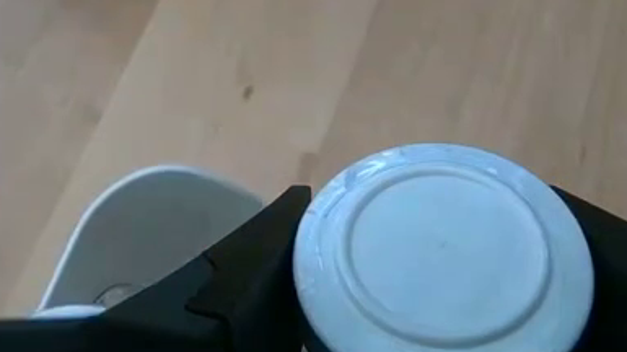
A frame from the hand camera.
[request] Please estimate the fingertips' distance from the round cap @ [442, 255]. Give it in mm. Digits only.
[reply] 36
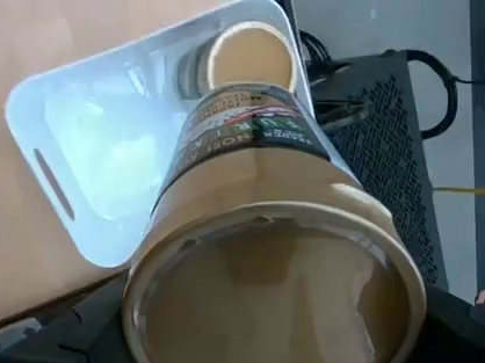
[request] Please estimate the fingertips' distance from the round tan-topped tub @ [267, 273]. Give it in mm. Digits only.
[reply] 41
